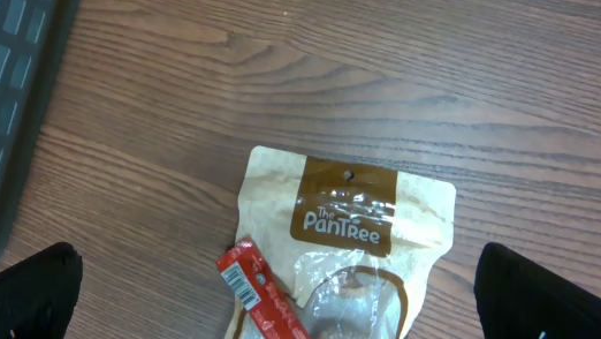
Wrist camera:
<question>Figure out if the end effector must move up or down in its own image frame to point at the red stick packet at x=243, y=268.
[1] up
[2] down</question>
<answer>2</answer>
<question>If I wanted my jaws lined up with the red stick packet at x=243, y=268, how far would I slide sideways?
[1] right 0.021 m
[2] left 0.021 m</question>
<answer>2</answer>
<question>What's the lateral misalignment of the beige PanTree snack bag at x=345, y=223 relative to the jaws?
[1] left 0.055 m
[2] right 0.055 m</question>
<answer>2</answer>
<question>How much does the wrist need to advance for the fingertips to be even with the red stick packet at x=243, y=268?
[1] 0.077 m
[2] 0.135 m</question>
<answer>2</answer>
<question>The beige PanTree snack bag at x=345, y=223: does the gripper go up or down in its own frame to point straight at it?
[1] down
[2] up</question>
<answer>1</answer>
